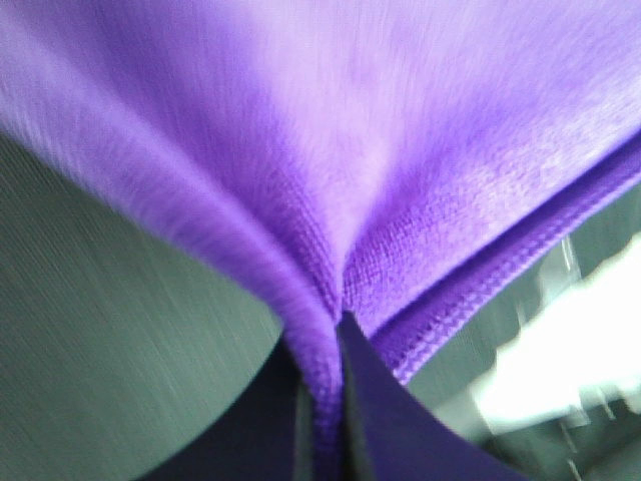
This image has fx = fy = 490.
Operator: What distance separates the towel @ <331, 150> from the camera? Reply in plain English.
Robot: The estimated depth of the towel @ <331, 150> from the camera is 17 centimetres.
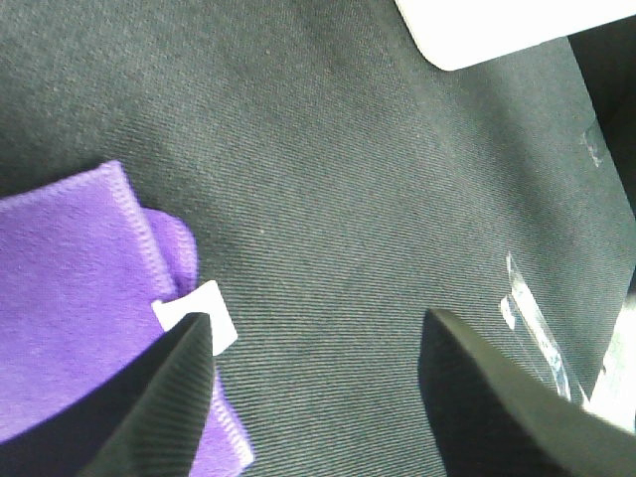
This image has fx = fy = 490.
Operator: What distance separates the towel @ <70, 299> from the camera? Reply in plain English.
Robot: The estimated depth of the towel @ <70, 299> from the camera is 17 centimetres.
